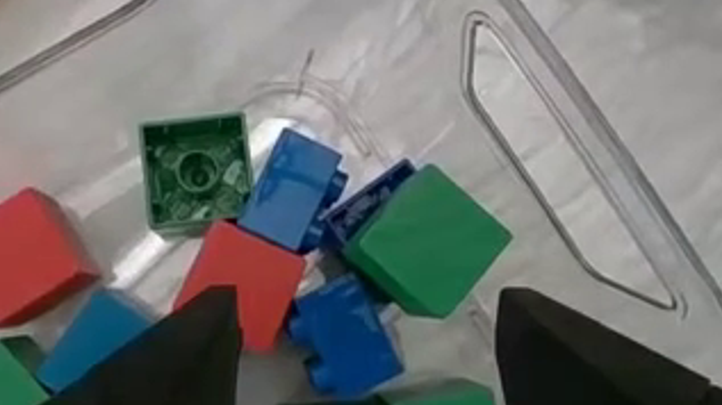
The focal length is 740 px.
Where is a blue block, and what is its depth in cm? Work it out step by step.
Location: (301, 180)
Opposite edges: (273, 243), (320, 144)
Span in pixels = √((320 − 273)² + (243 − 144)²) = 110 px
Actual span ≈ 3.1 cm
Distance = focal length × actual span / span in pixels = 740 × 3.1 / 110 = 20.9 cm
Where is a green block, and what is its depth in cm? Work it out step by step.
Location: (433, 240)
Opposite edges: (387, 292), (471, 199)
Span in pixels = √((471 − 387)² + (292 − 199)²) = 125 px
Actual span ≈ 3.2 cm
Distance = focal length × actual span / span in pixels = 740 × 3.2 / 125 = 18.9 cm
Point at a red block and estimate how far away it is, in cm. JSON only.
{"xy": [17, 255], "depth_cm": 20.8}
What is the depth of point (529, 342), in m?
0.091
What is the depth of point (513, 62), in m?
0.261
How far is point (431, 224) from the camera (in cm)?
19.0
